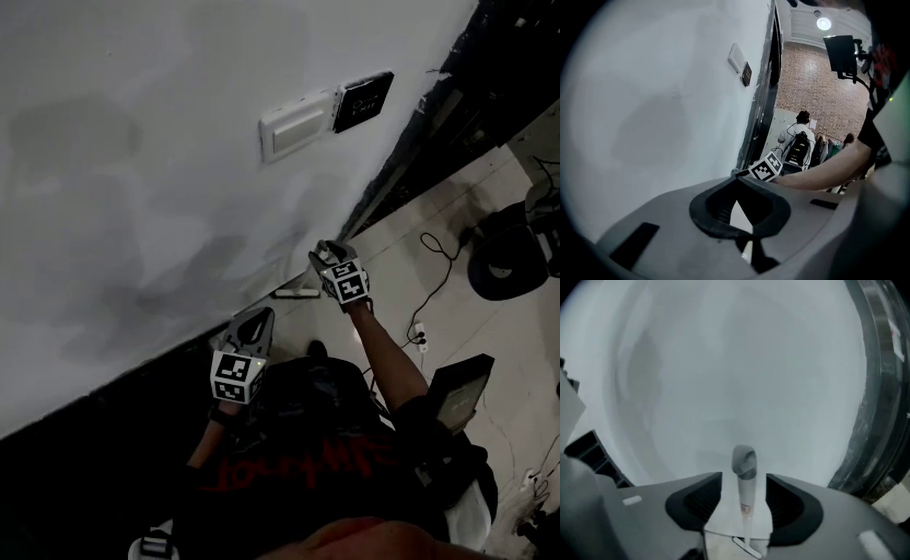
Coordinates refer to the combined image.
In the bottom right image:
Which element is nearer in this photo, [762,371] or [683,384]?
[762,371]

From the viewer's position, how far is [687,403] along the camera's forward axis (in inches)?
6.52

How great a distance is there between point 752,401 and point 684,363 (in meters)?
0.133

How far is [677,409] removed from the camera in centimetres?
17.4

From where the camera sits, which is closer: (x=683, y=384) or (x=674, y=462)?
(x=683, y=384)

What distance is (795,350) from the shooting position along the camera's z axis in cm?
10.6

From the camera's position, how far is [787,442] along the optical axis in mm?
146

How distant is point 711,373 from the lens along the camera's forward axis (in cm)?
14.2

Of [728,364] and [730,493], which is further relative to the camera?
[730,493]

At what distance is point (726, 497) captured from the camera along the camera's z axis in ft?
0.658

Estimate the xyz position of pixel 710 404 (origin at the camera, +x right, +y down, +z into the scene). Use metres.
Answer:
(-0.039, -0.026, 0.157)

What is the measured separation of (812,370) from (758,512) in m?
0.343

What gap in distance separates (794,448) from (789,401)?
0.274 feet

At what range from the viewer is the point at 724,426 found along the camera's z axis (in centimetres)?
16.3

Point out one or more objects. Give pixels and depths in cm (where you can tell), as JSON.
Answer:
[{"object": "white wall", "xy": [733, 360], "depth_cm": 13.0}, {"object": "grey cap", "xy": [744, 478]}]

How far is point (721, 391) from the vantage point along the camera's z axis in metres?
0.147

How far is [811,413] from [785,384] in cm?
6.3

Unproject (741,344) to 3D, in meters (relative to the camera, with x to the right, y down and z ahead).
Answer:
(0.006, -0.111, 0.121)
